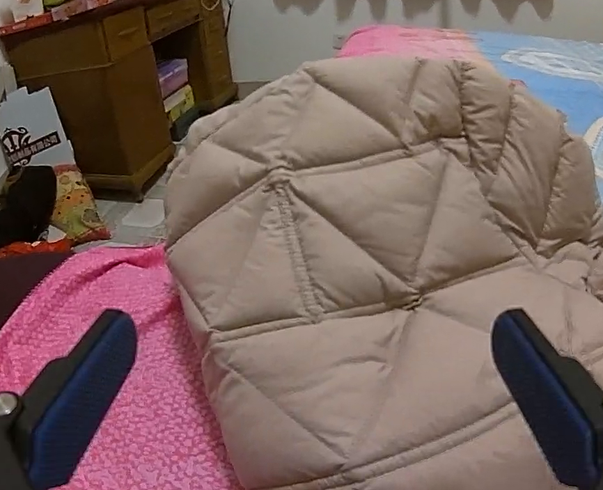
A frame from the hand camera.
The spot at pixel (290,94) appears at a camera distance of 235 millimeters.
The spot at pixel (228,307) appears at a camera distance of 213 millimeters.
The spot at pixel (102,200) appears at a camera distance of 1613 millimeters.
